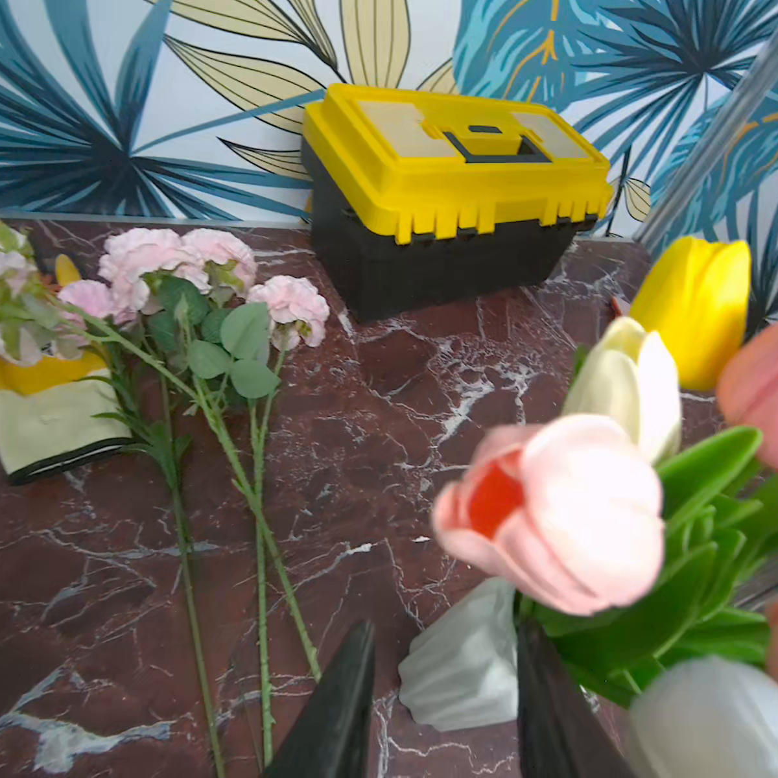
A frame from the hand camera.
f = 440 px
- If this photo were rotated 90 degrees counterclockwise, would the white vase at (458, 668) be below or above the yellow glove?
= above
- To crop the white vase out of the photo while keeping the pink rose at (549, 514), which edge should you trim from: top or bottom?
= bottom
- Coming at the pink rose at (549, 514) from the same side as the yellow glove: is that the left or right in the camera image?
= left
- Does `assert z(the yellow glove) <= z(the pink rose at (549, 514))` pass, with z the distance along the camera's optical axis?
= no
